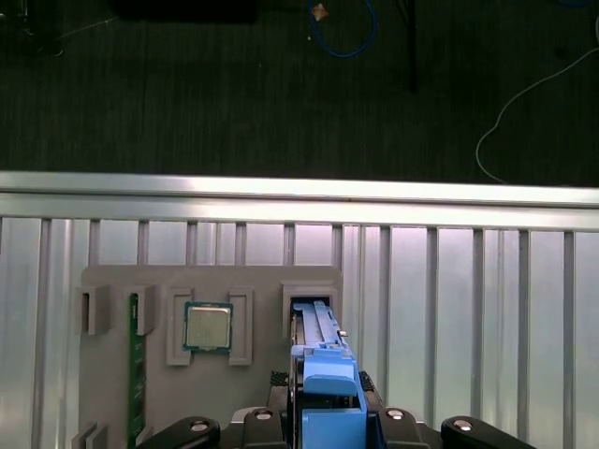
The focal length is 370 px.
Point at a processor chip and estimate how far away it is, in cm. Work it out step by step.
Pixel: (208, 325)
Edges: (207, 350), (208, 302)
Size in pixels = √((208 - 207)² + (350 - 302)²) = 48 px
True size ≈ 3.6 cm
Distance = focal length · true size / size in pixels = 370 · 3.6 / 48 = 27.8 cm
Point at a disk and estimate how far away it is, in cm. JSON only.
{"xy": [324, 360], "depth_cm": 13.4}
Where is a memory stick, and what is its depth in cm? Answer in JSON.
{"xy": [138, 365], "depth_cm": 27.7}
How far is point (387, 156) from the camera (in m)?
1.136
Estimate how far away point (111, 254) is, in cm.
29.8
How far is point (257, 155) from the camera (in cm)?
112.2
